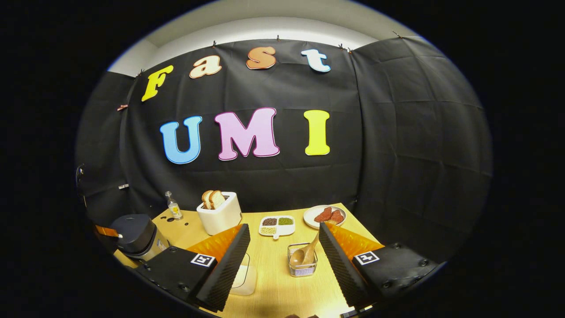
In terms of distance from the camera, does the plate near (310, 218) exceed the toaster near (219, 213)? yes
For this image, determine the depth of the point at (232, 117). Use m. 0.738 meters
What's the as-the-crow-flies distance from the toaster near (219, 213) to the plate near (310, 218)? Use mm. 396 millimeters
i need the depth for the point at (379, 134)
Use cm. 77.0 centimeters
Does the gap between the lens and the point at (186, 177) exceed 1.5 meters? no
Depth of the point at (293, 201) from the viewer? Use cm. 85.8 centimeters
